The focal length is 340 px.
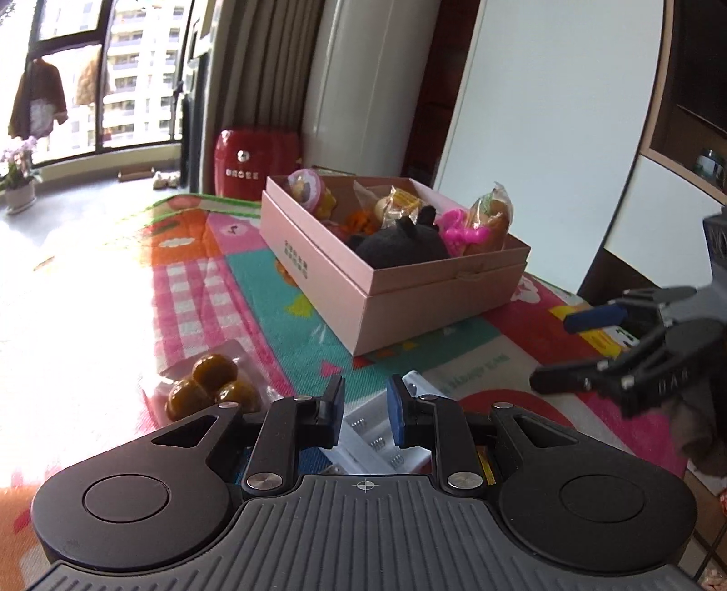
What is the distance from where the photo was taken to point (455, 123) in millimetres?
767

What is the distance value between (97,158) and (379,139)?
7.565ft

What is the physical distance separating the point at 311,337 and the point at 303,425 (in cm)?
15.1

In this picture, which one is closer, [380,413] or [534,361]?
[380,413]

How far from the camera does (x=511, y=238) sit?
31.0 centimetres

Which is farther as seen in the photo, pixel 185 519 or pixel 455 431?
pixel 455 431

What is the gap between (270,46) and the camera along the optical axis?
0.826 meters

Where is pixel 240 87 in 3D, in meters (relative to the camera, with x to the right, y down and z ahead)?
(-0.385, -0.659, 0.864)

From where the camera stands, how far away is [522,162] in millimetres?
641

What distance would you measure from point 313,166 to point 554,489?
1004 millimetres

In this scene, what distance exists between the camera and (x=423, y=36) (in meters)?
0.811

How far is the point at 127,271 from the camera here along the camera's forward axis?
0.254 meters

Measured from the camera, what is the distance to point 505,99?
2.053 ft

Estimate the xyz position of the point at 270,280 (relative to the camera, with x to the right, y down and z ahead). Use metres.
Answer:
(-0.081, -0.016, 0.289)

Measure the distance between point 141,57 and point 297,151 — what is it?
7.138 feet

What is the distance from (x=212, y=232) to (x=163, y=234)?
5.6cm

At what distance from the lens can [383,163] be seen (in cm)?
100.4

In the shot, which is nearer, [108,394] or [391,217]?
[108,394]

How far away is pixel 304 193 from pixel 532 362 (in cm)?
25.9

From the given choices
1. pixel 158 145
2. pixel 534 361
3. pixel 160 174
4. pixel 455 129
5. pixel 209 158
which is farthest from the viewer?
pixel 158 145

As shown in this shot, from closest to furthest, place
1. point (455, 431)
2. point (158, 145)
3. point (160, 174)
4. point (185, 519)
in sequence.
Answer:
point (185, 519) → point (455, 431) → point (160, 174) → point (158, 145)

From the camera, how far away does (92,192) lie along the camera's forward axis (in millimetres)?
1649

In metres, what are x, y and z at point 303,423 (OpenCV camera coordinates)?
(-0.017, 0.035, 0.091)
